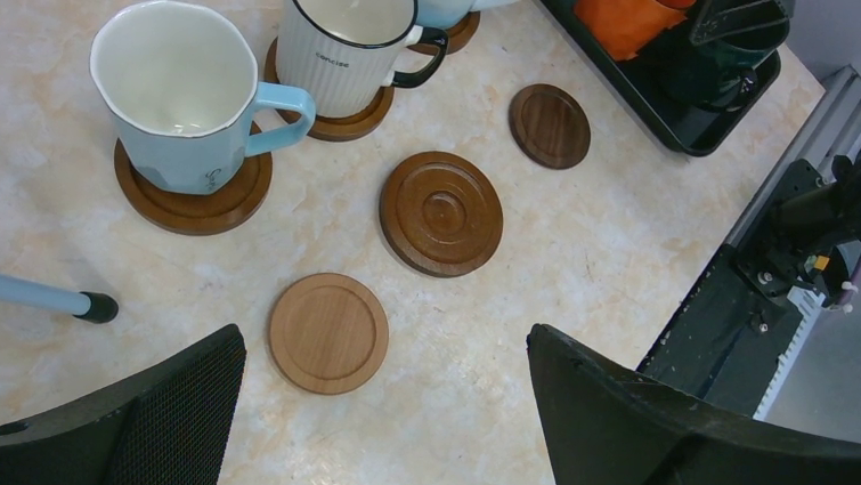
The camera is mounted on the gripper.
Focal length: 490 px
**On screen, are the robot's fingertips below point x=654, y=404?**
nope

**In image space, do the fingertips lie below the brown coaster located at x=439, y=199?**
yep

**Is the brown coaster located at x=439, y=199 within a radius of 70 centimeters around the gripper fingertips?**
yep

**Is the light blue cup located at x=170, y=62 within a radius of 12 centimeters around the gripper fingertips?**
nope

